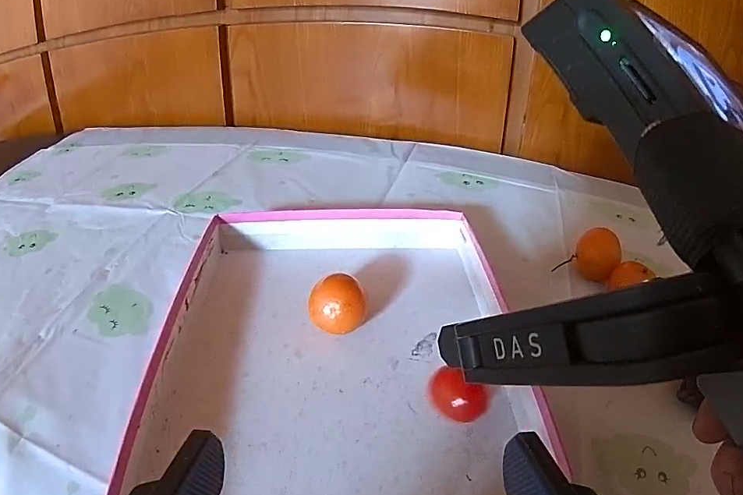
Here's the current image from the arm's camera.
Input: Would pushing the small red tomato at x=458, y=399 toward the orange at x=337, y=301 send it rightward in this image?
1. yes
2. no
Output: 2
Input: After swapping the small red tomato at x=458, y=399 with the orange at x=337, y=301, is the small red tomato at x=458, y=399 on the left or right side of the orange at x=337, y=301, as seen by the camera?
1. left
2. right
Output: 1
